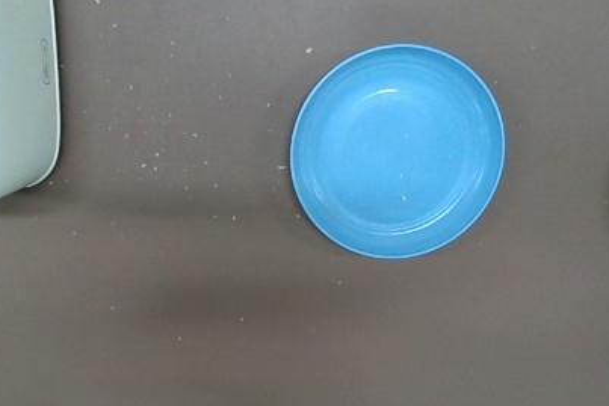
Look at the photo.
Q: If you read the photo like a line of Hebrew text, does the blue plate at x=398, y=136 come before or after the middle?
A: before
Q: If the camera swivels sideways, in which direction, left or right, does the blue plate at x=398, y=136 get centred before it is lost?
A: right
